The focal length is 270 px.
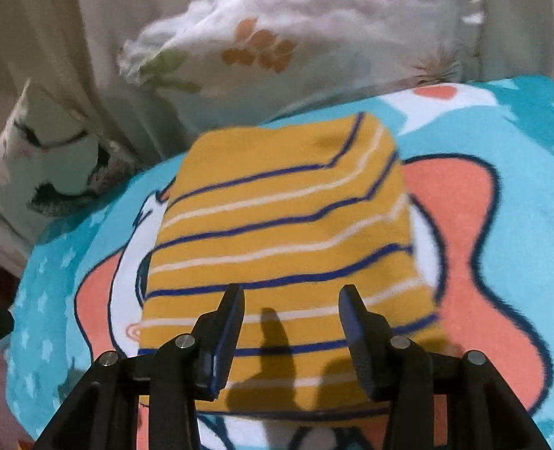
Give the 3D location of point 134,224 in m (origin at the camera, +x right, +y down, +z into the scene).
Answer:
(-0.195, 0.000, 0.327)

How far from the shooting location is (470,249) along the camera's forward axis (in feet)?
0.527

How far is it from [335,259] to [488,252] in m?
0.123

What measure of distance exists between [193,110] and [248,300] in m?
0.285

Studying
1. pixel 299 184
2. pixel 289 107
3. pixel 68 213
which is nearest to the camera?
pixel 299 184

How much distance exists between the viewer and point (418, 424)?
0.043m

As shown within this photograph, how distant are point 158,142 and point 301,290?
1.308ft

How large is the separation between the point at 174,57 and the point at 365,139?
0.776ft

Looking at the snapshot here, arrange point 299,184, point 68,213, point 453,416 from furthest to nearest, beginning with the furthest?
point 68,213
point 299,184
point 453,416

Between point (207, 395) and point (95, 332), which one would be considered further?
point (95, 332)

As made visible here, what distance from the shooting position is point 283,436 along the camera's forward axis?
0.454 ft

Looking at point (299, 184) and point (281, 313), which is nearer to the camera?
point (281, 313)

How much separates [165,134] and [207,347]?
422 millimetres

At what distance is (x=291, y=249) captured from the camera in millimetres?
167

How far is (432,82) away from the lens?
282mm

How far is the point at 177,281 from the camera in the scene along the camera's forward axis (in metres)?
0.174

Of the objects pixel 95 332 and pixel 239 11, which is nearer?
pixel 239 11

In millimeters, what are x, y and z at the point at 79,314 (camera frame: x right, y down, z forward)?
(-275, 124, 278)

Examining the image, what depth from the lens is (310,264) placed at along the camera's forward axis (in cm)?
15.9

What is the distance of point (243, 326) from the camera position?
5.88 inches

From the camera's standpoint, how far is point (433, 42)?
0.737 ft

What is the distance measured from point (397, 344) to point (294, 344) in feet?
0.254

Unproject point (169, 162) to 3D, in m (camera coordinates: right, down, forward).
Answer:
(-0.169, -0.096, 0.384)
